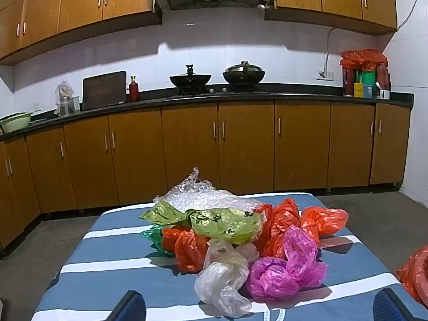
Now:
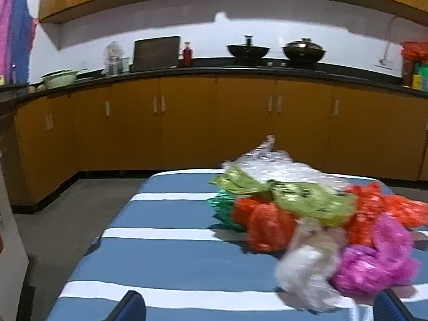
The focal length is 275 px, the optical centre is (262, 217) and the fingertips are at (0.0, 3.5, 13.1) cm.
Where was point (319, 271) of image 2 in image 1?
[229, 283]
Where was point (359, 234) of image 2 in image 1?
[273, 247]
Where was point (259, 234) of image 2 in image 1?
[184, 258]
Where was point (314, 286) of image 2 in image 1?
[226, 296]
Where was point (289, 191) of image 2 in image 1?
[203, 218]
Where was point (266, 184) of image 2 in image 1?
[186, 214]
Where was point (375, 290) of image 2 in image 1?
[284, 295]
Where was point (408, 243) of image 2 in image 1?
[314, 250]
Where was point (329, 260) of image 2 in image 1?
[238, 273]
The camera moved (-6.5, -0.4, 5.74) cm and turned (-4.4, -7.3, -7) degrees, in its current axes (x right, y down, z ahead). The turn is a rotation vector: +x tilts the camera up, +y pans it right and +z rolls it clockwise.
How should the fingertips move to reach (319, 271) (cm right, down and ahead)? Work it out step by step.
Same point in image 1: (229, 283)
Lens distortion: small
With the camera's turn undone = (229, 283) rotated by (4.4, 7.3, 7) degrees = (258, 258)
Disparity in x = 258 - 319 = -61 px
Pixels from centre = 258 - 262 = -4 px
Depth = (focal length * move right - pixels from centre * move ahead) / disparity = (275 * (-6.5) - (-4) * 5.74) / (-61) = (-1787.5 - (-22.96)) / (-61) = -1764.54 / (-61) = 28.9 cm
Right of the camera ≈ 6.2 cm
Down from the camera ≈ 5.8 cm
From the fingertips = (right, down, depth) - fingertips = (6.2, 5.8, 28.9) - (0.0, 3.5, 13.1) = (6.2, 2.3, 15.8) cm
Would closing now pinch that exact spot? no
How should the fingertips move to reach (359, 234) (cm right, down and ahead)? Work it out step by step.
Same point in image 1: (273, 247)
Lens distortion: too large to triangulate
Depth ≈ 35.2 cm
Right of the camera ≈ 13.1 cm
Down from the camera ≈ 2.2 cm
From the fingertips = (right, down, depth) - fingertips = (13.1, 2.2, 35.2) - (0.0, 3.5, 13.1) = (13.1, -1.3, 22.1) cm
Would closing now pinch that exact spot? no
